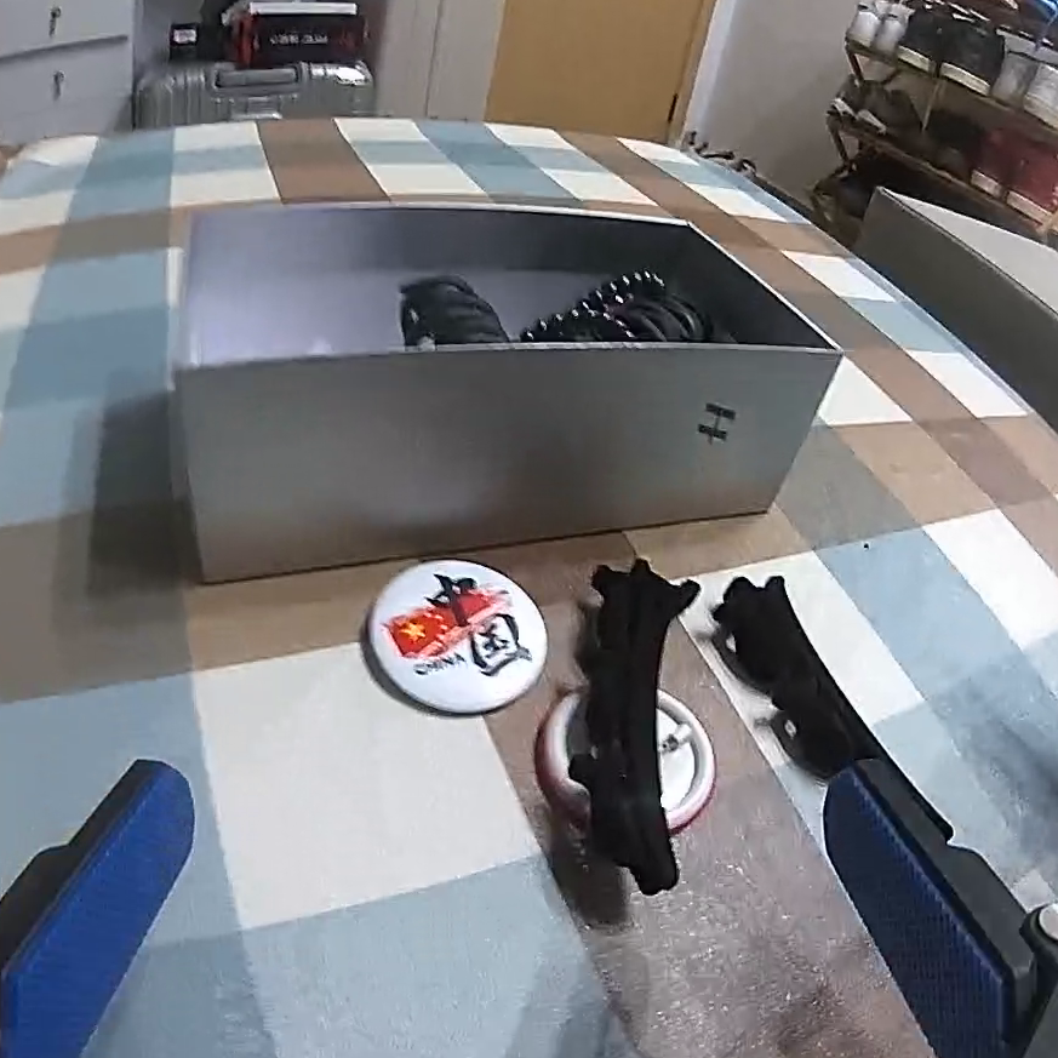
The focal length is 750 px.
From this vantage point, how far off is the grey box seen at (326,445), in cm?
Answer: 16.4 cm
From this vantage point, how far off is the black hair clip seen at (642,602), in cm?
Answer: 18.6 cm
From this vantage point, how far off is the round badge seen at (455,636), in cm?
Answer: 17.7 cm
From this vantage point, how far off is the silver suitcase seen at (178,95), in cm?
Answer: 110.3 cm
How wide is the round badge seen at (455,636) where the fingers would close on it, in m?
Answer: 0.043 m
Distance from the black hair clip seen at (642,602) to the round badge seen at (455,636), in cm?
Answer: 4.8 cm
